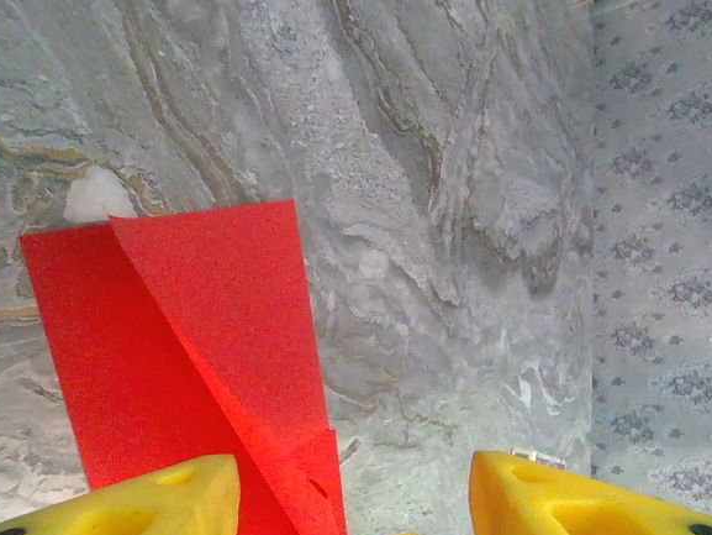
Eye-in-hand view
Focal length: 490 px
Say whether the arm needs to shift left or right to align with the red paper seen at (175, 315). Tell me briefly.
My answer: left.
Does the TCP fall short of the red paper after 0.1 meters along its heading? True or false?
False
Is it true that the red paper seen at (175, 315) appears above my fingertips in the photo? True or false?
True.
